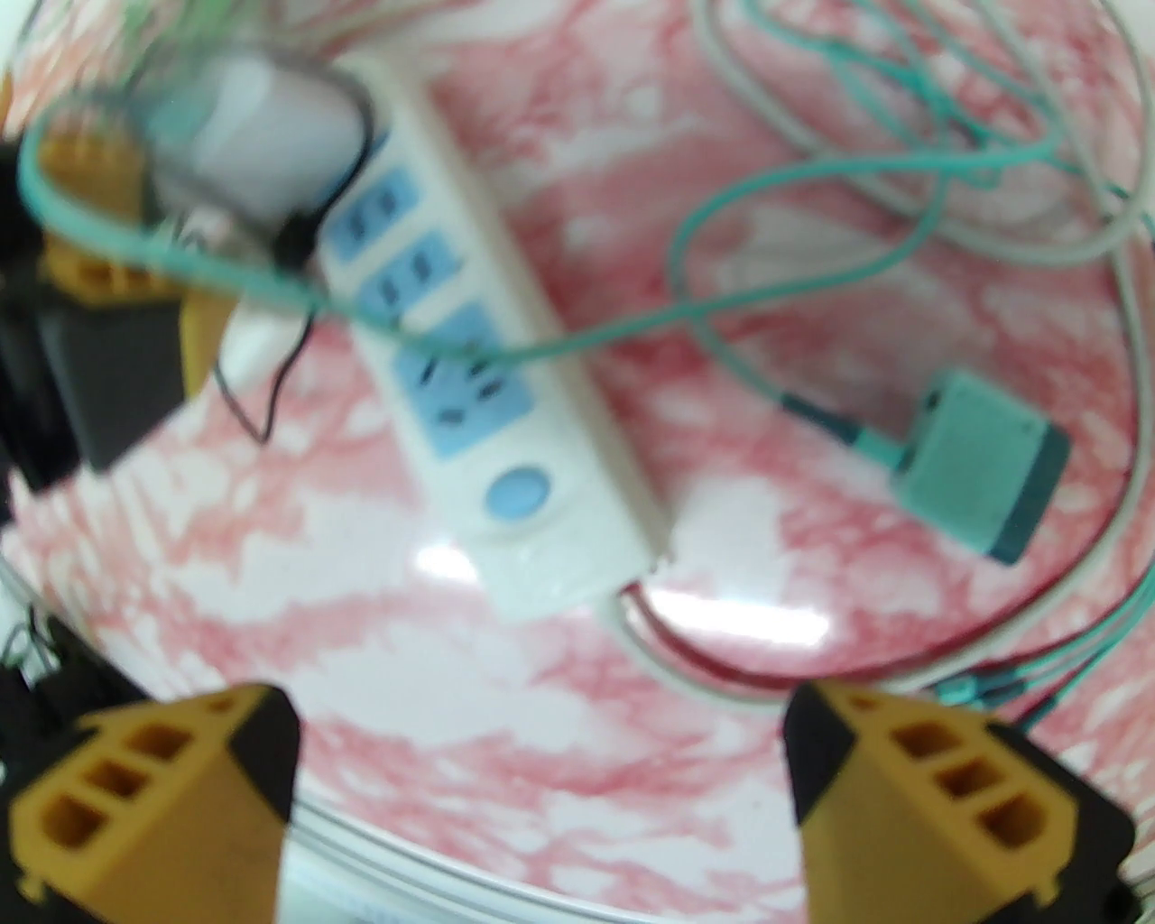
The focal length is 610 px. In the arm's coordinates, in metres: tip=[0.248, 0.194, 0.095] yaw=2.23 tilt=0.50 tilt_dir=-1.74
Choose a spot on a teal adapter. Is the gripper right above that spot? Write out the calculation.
Teal adapter: at (979, 461)
Spot straight below the gripper: (659, 564)
Gap right in the image ≈ 0.088 m
Gap up in the image ≈ 0.039 m
Image right, in the arm's axes = (cos(yaw), sin(yaw)) = (cos(2.23), sin(2.23)) = (-0.612, 0.790)
Image up, in the arm's axes = (-sin(yaw), cos(yaw)) = (-0.790, -0.612)
Move = gap right · image right + gap up · image up = 0.088 · (-0.612, 0.790) + 0.039 · (-0.790, -0.612) = (-0.085, 0.046) m
Goal = tip + move = (0.248, 0.194) + (-0.085, 0.046) = (0.163, 0.240) m
Distance to move = √((-0.085)² + 0.046²) = 0.097 m
Lined up (within 0.02 m)? 0.097 ≥ 0.02, so no
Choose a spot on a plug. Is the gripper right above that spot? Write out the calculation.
Plug: at (263, 127)
Spot straight below the gripper: (659, 564)
Gap right in the image ≈ -0.082 m
Gap up in the image ≈ 0.122 m
Image right, in the arm's axes = (cos(yaw), sin(yaw)) = (cos(2.23), sin(2.23)) = (-0.612, 0.790)
Image up, in the arm's axes = (-sin(yaw), cos(yaw)) = (-0.790, -0.612)
Move = gap right · image right + gap up · image up = -0.082 · (-0.612, 0.790) + 0.122 · (-0.790, -0.612) = (-0.046, -0.139) m
Goal = tip + move = (0.248, 0.194) + (-0.046, -0.139) = (0.202, 0.055) m
Distance to move = √((-0.046)² + (-0.139)²) = 0.146 m
Lined up (within 0.02 m)? 0.146 ≥ 0.02, so no
